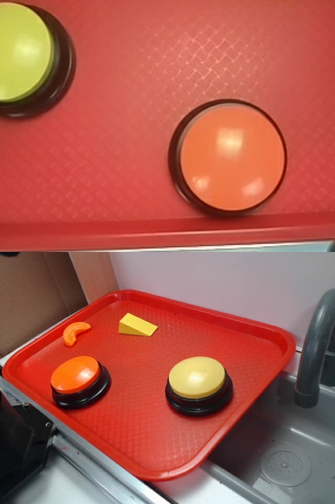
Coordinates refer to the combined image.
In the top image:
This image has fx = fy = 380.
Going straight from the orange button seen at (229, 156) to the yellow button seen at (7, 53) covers 6.5 inches.
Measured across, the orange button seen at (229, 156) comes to 3.1 inches.
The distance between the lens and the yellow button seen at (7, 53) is 10.0 inches.
